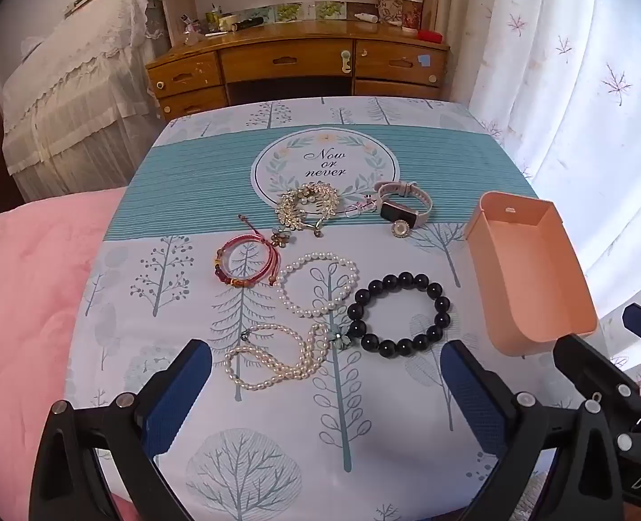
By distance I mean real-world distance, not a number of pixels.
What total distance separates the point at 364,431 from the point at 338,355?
70 mm

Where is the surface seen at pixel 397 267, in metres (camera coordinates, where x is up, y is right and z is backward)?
(-0.007, 0.079, -0.273)

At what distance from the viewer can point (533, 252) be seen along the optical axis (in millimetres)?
272

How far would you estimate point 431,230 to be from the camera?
29.8cm

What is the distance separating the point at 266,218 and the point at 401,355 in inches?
8.25

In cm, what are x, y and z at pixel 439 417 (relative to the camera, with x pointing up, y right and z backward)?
(-13.3, 9.9, -18.9)

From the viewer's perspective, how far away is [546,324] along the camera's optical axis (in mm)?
222

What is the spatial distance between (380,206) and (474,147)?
0.263 m

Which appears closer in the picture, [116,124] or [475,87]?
[475,87]

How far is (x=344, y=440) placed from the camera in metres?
0.186

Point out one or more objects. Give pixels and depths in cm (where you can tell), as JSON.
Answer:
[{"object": "worktop", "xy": [288, 424], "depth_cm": 19.5}, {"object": "pearl strands", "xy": [270, 358]}]

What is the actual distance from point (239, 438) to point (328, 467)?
0.077 metres

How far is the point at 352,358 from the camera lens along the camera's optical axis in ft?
0.737

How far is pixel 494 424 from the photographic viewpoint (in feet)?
0.199

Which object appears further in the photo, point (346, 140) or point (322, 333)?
point (346, 140)

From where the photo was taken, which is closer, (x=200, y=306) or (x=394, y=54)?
(x=200, y=306)

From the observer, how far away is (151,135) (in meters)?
1.010

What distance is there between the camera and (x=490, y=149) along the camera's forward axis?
399mm
